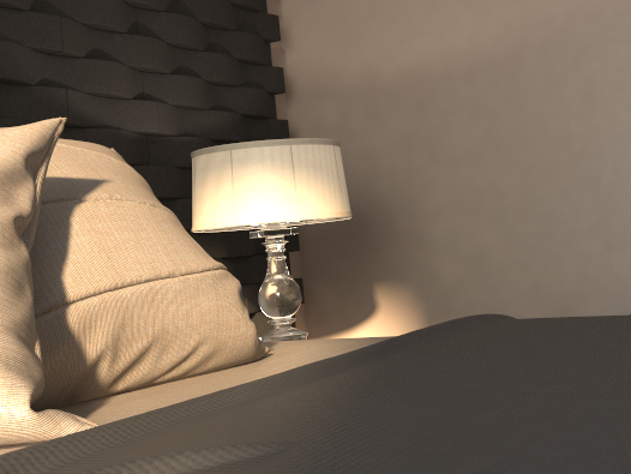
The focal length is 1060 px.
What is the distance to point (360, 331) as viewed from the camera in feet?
13.4

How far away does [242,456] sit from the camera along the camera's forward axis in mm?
838

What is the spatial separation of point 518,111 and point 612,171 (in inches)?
16.0

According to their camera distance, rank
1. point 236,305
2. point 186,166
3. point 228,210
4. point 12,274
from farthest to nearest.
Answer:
point 186,166 > point 228,210 > point 236,305 > point 12,274

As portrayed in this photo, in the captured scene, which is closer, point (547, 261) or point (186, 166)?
point (186, 166)

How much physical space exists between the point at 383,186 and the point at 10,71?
5.29 ft

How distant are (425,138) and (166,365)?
8.28ft

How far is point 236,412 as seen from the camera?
1061 millimetres

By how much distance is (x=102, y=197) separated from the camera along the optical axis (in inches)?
61.0

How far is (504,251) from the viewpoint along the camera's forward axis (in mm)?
3780

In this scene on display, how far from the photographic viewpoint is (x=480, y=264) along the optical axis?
3828mm

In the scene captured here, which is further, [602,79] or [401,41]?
[401,41]

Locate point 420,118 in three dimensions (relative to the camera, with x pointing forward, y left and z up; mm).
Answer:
(3926, -393, 445)

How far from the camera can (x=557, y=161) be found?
367 cm

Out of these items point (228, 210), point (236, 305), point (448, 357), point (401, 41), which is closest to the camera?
point (448, 357)

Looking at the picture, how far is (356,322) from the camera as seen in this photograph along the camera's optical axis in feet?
13.4

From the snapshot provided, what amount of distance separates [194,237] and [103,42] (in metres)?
0.69

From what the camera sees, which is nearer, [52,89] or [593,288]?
[52,89]

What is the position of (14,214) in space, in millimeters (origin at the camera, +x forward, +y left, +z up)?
(1262, 340, 27)

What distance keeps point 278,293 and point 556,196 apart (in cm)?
117

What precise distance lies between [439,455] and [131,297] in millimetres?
761

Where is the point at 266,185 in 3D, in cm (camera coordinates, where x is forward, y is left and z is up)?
(290, 13, 14)

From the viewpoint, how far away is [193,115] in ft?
11.6
